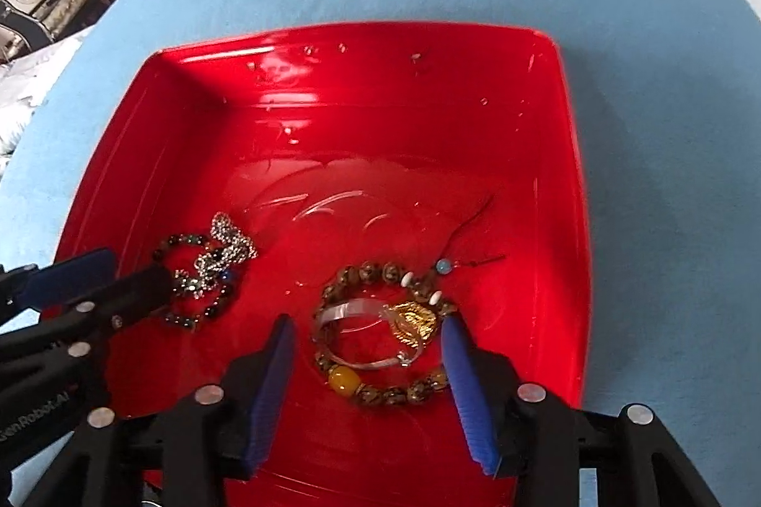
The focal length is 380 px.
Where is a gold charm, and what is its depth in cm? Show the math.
Pixel: (415, 322)
Edges: (401, 341), (419, 304)
Size in the image = sqrt((419 - 401)^2 + (341 - 304)^2) = 41 px
Actual size ≈ 2.0 cm
Distance = focal length * actual size / size in the image = 380 * 2.0 / 41 = 18.5 cm
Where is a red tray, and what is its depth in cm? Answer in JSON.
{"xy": [356, 141], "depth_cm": 22.6}
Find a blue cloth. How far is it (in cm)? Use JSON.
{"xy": [690, 194], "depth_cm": 17.5}
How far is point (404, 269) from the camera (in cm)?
18.6
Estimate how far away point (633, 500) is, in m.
0.04
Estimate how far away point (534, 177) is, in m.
0.20
